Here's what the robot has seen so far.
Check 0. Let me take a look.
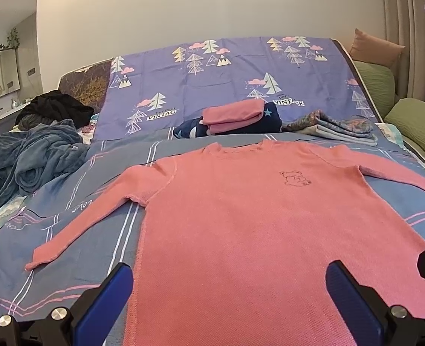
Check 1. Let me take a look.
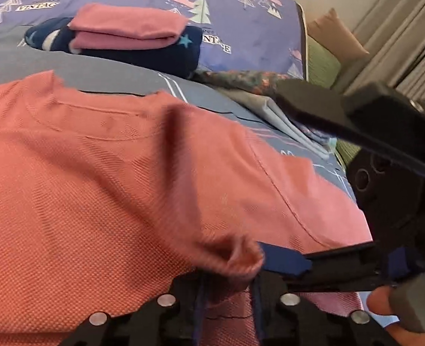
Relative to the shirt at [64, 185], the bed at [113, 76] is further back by 118 mm.
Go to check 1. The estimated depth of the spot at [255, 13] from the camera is 859 mm.
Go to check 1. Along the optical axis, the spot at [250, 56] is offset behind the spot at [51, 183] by 712 mm.
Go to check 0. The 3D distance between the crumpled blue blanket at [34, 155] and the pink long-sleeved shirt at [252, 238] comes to 894 mm.
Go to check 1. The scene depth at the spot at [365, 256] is 108 mm.
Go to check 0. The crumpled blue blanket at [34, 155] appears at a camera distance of 719 mm.
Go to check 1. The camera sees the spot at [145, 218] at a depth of 118 mm.
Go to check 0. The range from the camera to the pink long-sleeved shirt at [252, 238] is 263 mm.
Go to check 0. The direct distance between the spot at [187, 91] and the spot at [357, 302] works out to 1218 mm.
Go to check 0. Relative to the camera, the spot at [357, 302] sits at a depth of 66 mm.
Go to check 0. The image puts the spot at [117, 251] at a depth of 271 mm.
